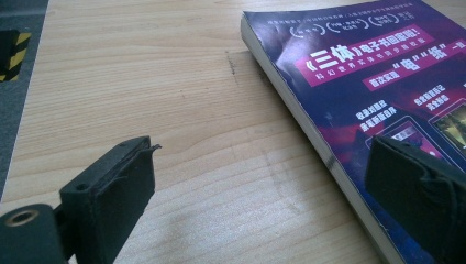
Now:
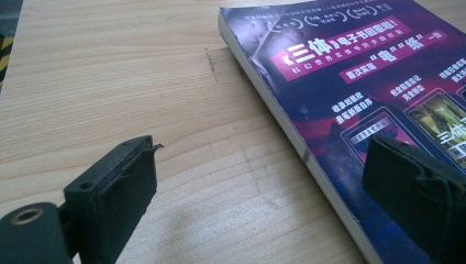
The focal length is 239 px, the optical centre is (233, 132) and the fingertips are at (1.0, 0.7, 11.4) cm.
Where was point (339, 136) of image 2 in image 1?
[364, 144]
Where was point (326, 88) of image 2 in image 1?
[350, 95]
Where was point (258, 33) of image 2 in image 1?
[281, 38]
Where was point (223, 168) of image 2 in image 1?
[245, 171]
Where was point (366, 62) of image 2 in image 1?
[389, 70]
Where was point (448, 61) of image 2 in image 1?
out of view
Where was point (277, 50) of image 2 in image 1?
[300, 55]
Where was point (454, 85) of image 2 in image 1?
out of view
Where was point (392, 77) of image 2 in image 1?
[416, 86]
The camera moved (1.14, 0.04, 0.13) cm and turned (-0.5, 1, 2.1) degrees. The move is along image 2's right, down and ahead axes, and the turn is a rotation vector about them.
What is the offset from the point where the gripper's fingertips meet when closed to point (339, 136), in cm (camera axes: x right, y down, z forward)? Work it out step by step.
In image 1: (364, 144)
Lens distortion: small
Without the rotation = (364, 144) rotated by (0.5, -1, -2.1) degrees = (359, 137)
Disparity in x = 359 - 339 = 20 px
Pixels from centre = 359 - 233 = 126 px
Depth = (focal length * move right - pixels from centre * move ahead) / disparity = (239 * 1.14 - 126 * 0.13) / 20 = (272.46 - 16.38) / 20 = 256.08 / 20 = 12.8 cm
Right of the camera = (x - centre x) * depth / focal length = (339 - 233) * 12.8 / 239 = 5.7 cm
Down from the camera = (y - centre y) * depth / focal length = (136 - 132) * 12.8 / 239 = 0.2 cm
Offset = (right, down, depth) - fingertips = (5.7, 0.2, 12.8) - (1.0, 0.7, 11.4) = (4.7, -0.5, 1.4) cm
Between the fingers? no
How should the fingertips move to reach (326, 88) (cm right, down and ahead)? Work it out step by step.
In image 1: (350, 95)
Lens distortion: small
Without the rotation = (350, 95) rotated by (0.5, -1, -2.1) degrees = (344, 89)
Disparity in x = 344 - 326 = 18 px
Pixels from centre = 344 - 233 = 111 px
Depth = (focal length * move right - pixels from centre * move ahead) / disparity = (239 * 1.14 - 111 * 0.13) / 18 = (272.46 - 14.43) / 18 = 258.03 / 18 = 14.3 cm
Right of the camera = (x - centre x) * depth / focal length = (326 - 233) * 14.3 / 239 = 5.6 cm
Down from the camera = (y - centre y) * depth / focal length = (88 - 132) * 14.3 / 239 = -2.6 cm
Offset = (right, down, depth) - fingertips = (5.6, -2.6, 14.3) - (1.0, 0.7, 11.4) = (4.6, -3.3, 2.9) cm
Between the fingers? no
